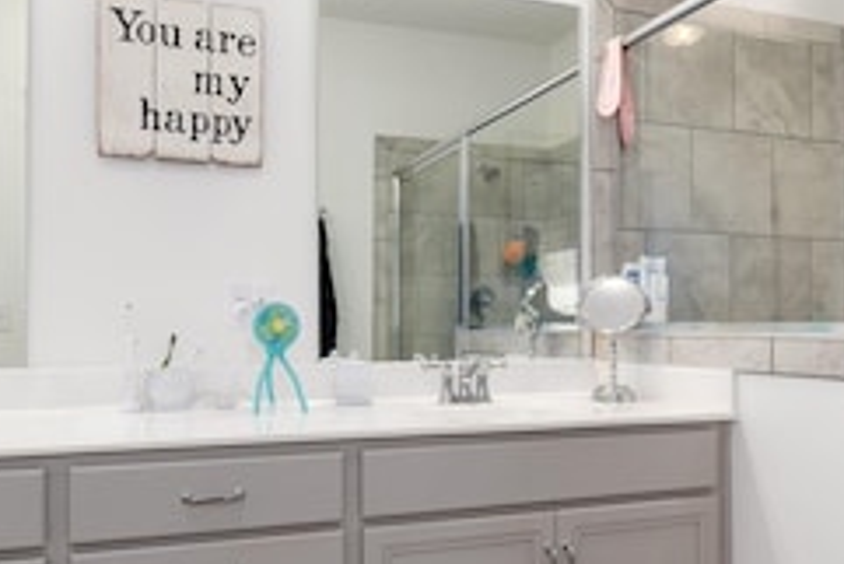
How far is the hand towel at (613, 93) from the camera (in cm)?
242.0
